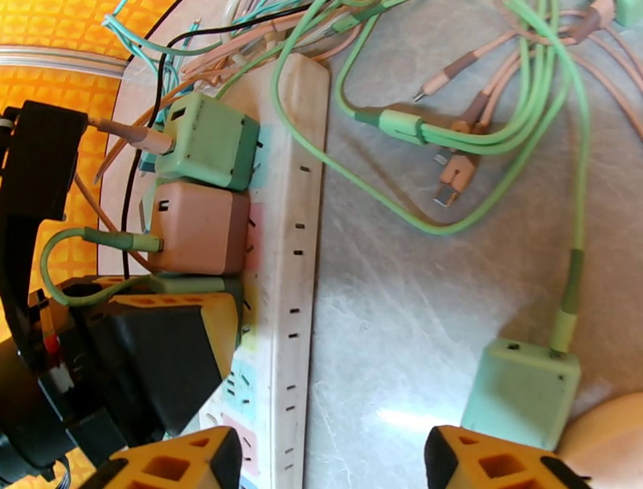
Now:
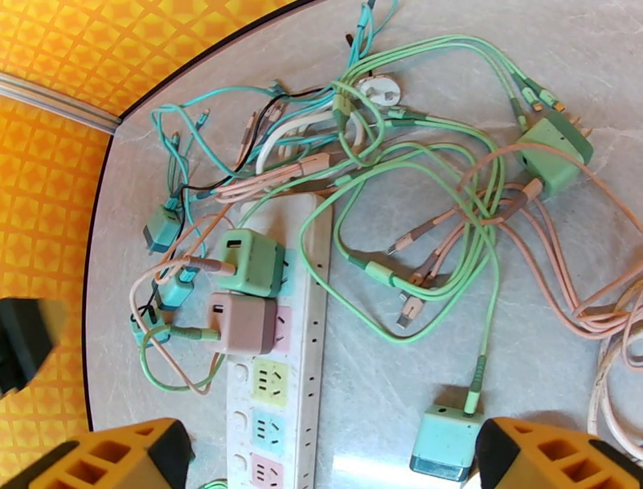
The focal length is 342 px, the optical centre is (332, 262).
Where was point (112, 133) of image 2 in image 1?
[120, 77]
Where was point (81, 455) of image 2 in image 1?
on the gripper
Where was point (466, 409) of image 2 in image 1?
[554, 346]
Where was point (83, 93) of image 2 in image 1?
[85, 43]
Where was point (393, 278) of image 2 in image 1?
[423, 126]
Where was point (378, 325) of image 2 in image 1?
[405, 208]
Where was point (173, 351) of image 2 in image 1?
hidden
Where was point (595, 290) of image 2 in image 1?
out of view
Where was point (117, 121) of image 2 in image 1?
[125, 65]
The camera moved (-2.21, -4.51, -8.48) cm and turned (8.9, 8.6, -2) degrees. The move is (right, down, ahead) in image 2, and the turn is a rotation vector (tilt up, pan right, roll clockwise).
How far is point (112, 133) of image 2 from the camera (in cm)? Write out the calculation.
Match in image 1: (120, 77)
Lens distortion: too large to triangulate
Depth by eye: about 60.0 cm
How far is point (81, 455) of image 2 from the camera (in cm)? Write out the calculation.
Match in image 1: it moves with the camera, so can't triangulate
Depth by eye: about 5.3 cm
